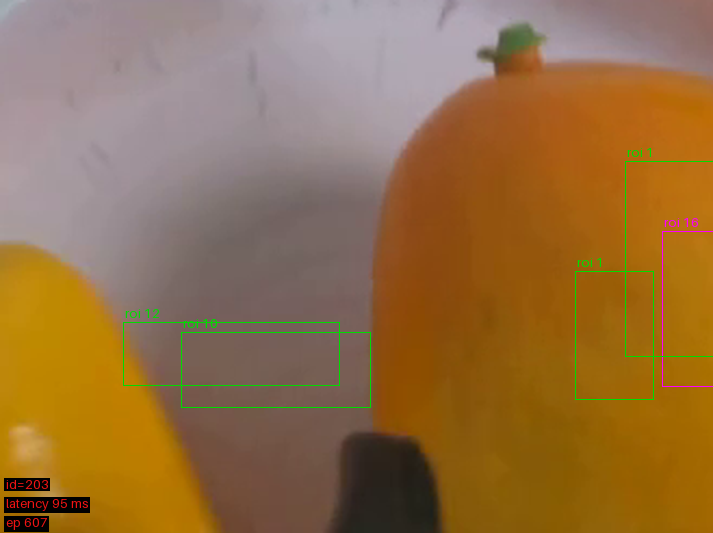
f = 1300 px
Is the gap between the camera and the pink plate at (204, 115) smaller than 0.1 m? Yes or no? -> No.
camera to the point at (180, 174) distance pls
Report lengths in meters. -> 0.193
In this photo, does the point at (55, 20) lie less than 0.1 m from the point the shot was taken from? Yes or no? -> No.
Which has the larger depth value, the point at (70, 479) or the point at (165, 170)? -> point at (165, 170)
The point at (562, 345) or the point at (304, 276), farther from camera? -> point at (304, 276)
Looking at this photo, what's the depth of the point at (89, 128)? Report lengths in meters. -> 0.192
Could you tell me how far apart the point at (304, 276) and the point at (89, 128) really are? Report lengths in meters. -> 0.039
